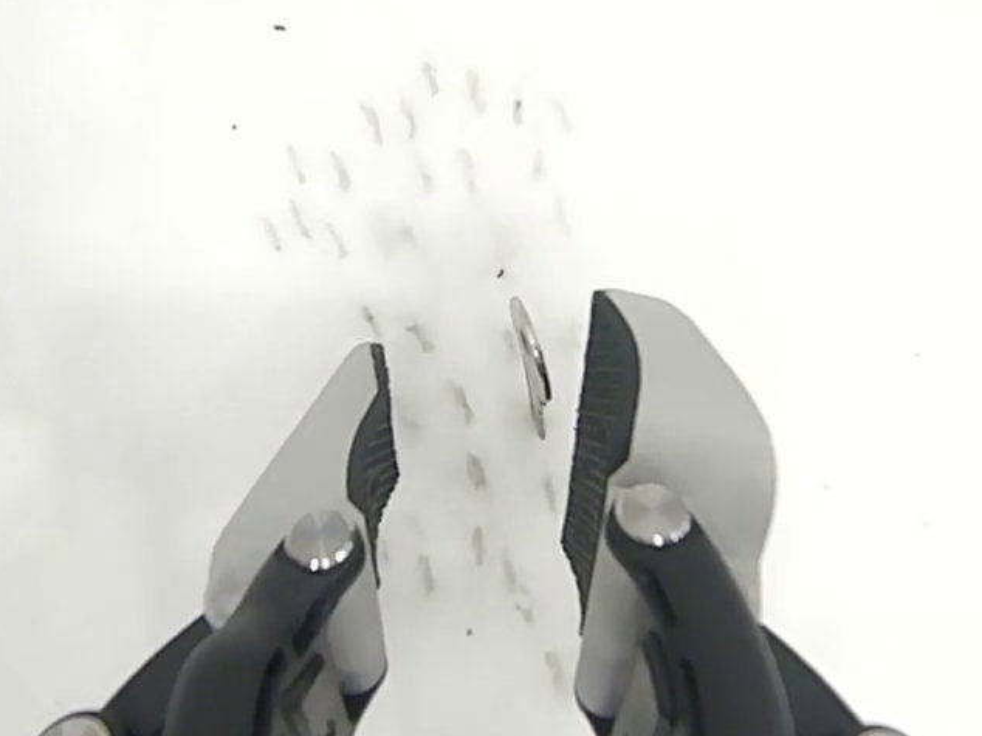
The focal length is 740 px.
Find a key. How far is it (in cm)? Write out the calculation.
Pixel: (533, 371)
Opposite edges: (519, 298), (544, 418)
Apparent size = sqrt((544 - 519)^2 + (418 - 298)^2) = 123 px
True size: about 2.4 cm
Depth = focal length * true size / apparent size = 740 * 2.4 / 123 = 14.4 cm
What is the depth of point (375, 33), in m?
0.142
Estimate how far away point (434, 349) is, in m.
0.146
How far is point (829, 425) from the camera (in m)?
0.157
